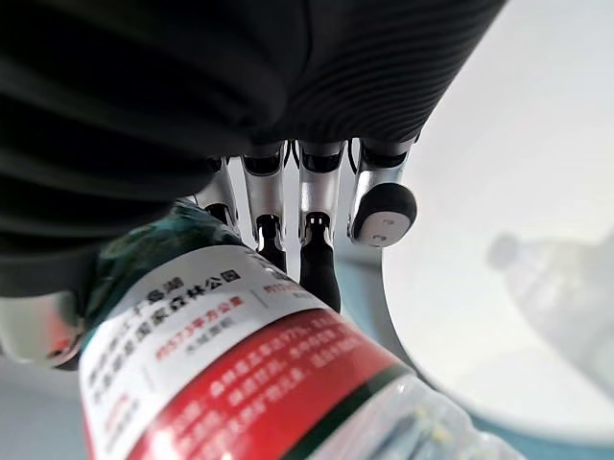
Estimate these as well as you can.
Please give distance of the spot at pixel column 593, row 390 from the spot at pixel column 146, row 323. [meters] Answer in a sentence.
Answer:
Measured in 3D, the distance from the spot at pixel column 593, row 390 to the spot at pixel column 146, row 323 is 0.230m.
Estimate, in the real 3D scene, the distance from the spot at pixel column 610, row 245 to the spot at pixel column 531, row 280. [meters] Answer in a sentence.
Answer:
distance from the spot at pixel column 610, row 245 to the spot at pixel column 531, row 280 is roughly 0.054m
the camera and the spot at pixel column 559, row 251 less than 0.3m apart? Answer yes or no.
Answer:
Yes.
